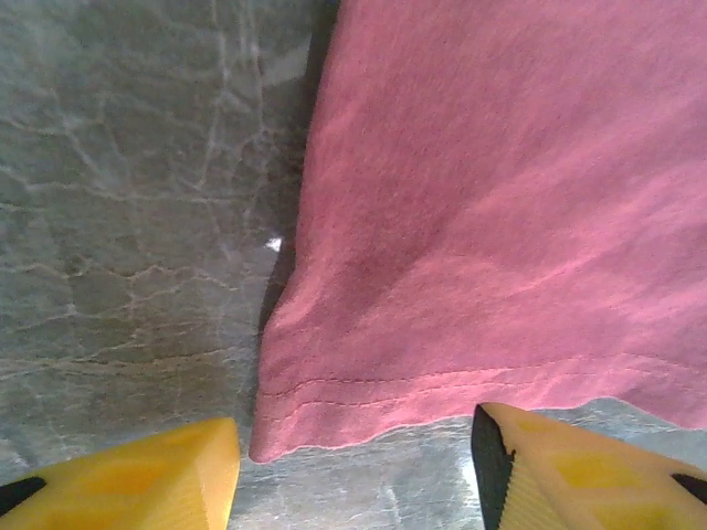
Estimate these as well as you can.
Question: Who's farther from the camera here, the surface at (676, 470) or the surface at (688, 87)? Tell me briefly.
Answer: It would be the surface at (688, 87).

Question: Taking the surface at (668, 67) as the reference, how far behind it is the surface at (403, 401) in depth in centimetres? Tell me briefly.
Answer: Approximately 3.1 cm.

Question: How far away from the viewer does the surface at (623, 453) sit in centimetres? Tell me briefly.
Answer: 6.6 cm or so.

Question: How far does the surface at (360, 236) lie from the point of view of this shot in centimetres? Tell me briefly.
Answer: 8.5 cm or so.

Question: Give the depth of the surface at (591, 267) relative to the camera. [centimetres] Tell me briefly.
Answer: About 11.0 cm from the camera.

